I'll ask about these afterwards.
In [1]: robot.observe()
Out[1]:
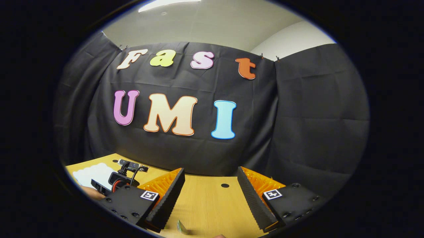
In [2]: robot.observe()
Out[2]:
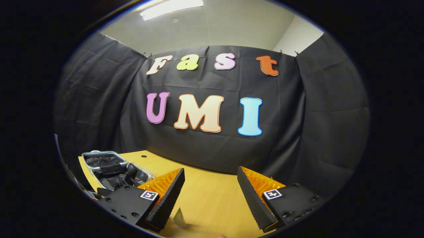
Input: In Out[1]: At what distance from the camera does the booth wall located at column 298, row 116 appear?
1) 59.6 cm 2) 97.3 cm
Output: 1
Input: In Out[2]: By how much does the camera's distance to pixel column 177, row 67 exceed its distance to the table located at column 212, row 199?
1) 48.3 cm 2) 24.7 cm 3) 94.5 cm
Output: 1
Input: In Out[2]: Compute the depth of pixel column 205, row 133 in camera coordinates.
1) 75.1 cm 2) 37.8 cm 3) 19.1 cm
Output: 1
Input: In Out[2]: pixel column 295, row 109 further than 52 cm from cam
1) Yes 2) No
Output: 1
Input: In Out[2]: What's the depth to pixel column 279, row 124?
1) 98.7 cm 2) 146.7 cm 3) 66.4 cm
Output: 3
